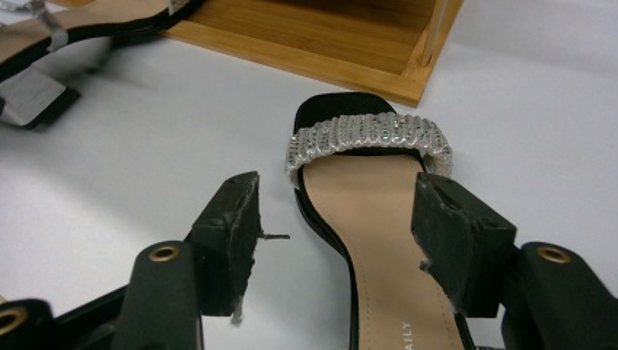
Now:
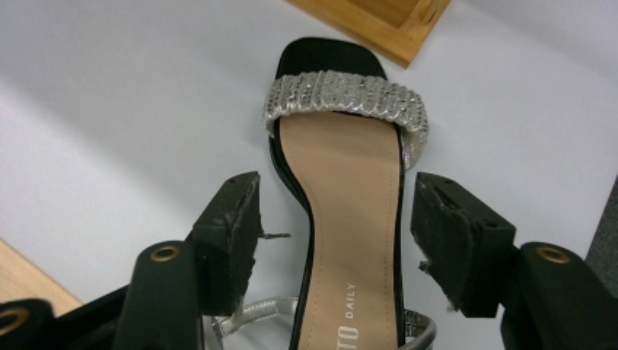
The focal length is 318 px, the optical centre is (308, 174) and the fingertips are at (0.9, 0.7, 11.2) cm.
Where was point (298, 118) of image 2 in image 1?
[319, 166]
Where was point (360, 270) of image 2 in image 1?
[412, 306]
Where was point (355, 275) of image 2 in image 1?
[408, 312]
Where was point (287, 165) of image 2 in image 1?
[316, 212]
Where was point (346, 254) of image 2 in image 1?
[393, 291]
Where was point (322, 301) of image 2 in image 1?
[377, 345]
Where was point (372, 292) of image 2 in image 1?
[431, 329]
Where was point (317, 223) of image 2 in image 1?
[355, 264]
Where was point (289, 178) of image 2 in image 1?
[320, 225]
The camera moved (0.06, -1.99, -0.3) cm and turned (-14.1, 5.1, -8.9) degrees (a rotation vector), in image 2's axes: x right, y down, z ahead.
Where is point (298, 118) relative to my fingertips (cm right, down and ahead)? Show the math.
Match in image 1: (319, 166)
Lens distortion: small
Corrected for the turn = (319, 166) rotated by (14.1, -5.1, 8.9) degrees = (298, 85)
Shift in y = 85 − 118 = -33 px
Pixels from centre = 85 − 174 = -89 px
Depth = (focal length × move down − pixels from centre × move ahead) ÷ shift = (318 × (-1.99) − (-89) × (-0.3)) ÷ (-33) = (-632.82 − 26.7) ÷ (-33) = -659.52 ÷ (-33) = 20.0 cm
Right of the camera = (x − centre x) × depth ÷ focal length = (298 − 308) × 20.0 ÷ 318 = -0.6 cm
Down from the camera = (y − centre y) × depth ÷ focal length = (118 − 174) × 20.0 ÷ 318 = -3.5 cm
From the fingertips = (right, down, depth) − fingertips = (-0.6, -3.5, 20.0) − (0.9, 0.7, 11.2) = (-1.5, -4.2, 8.8) cm
Between the fingers? no
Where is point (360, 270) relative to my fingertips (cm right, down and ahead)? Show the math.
Match in image 1: (412, 306)
Lens distortion: small
Corrected for the turn = (412, 306) rotated by (14.1, -5.1, 8.9) degrees = (362, 230)
Shift in y = 230 − 270 = -40 px
Pixels from centre = 230 − 174 = 56 px
Depth = (focal length × move down − pixels from centre × move ahead) ÷ shift = (318 × (-1.99) − 56 × (-0.3)) ÷ (-40) = (-632.82 − (-16.8)) ÷ (-40) = -616.02 ÷ (-40) = 15.4 cm
Right of the camera = (x − centre x) × depth ÷ focal length = (360 − 308) × 15.4 ÷ 318 = 2.5 cm
Down from the camera = (y − centre y) × depth ÷ focal length = (270 − 174) × 15.4 ÷ 318 = 4.6 cm
From the fingertips = (right, down, depth) − fingertips = (2.5, 4.6, 15.4) − (0.9, 0.7, 11.2) = (1.6, 3.9, 4.2) cm
Between the fingers? no
